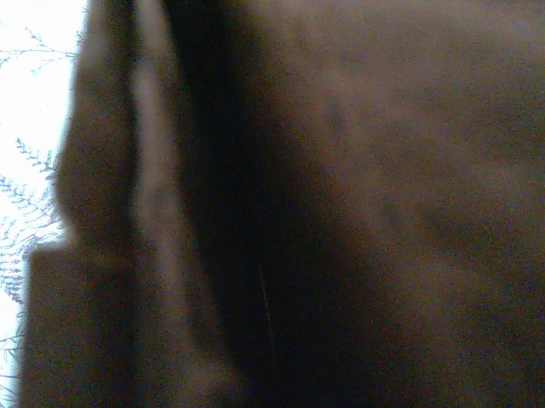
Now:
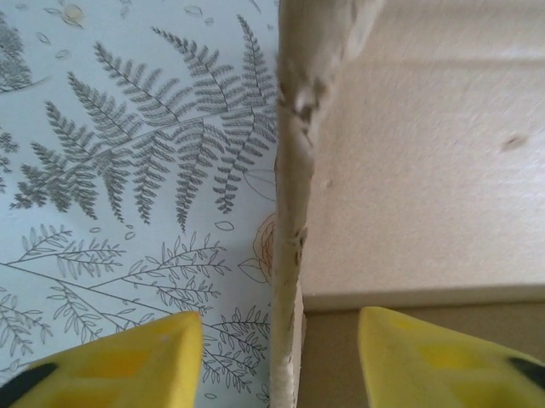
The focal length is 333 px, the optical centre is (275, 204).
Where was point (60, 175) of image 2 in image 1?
out of view
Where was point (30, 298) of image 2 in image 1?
out of view
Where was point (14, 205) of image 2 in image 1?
out of view
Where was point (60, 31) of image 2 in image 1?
out of view
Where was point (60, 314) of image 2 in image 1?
out of view
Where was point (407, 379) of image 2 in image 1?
on the gripper
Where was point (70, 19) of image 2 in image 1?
out of view
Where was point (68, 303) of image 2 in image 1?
out of view
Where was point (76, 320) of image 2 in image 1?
out of view
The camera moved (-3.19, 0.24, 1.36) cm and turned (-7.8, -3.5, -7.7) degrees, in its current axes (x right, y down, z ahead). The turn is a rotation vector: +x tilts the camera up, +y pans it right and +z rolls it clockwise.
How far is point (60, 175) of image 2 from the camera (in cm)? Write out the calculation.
Same point in image 1: out of view, so can't triangulate
Depth by eye ~ 16.0 cm
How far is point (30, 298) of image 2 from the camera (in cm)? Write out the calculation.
Same point in image 1: out of view, so can't triangulate
Depth by eye ~ 15.8 cm
